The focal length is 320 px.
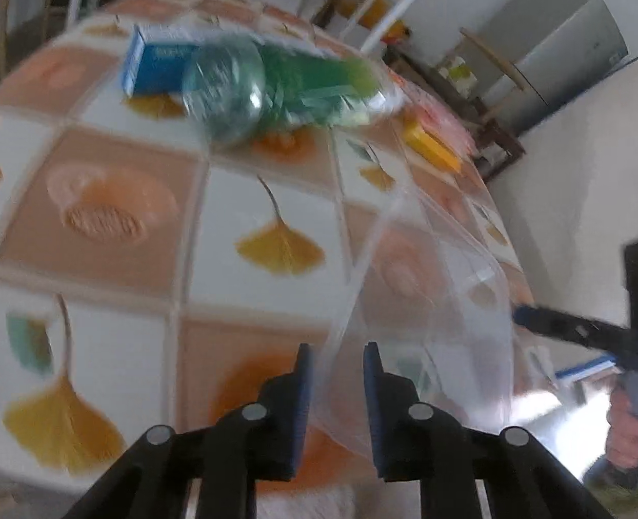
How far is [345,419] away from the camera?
0.137 m

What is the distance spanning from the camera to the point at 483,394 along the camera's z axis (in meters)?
0.195

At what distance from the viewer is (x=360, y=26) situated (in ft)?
4.671

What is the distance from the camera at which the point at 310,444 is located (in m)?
0.123

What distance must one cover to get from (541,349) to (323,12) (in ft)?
5.651

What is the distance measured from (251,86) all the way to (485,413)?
0.258 metres

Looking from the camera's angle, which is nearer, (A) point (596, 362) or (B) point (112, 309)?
(B) point (112, 309)

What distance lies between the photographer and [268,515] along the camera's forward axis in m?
0.098

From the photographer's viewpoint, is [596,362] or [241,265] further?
[596,362]

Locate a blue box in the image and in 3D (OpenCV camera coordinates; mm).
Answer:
(155, 65), at (-110, -128, 159)

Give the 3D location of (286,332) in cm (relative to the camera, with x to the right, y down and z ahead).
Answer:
(-1.6, 3.5, 14.9)

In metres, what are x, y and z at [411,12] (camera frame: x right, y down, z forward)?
(0.607, -1.766, 1.653)

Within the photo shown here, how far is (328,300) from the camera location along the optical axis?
0.172 m

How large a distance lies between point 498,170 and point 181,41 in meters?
1.792

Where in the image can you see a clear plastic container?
[432,319]

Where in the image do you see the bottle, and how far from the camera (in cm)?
[278, 88], 15.7 cm

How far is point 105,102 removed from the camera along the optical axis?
0.158 m

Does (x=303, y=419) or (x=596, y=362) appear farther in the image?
(x=596, y=362)

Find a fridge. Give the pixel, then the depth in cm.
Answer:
(555,52), 120.5 cm

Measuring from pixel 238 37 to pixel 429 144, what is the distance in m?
0.260

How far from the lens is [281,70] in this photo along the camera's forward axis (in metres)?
0.157
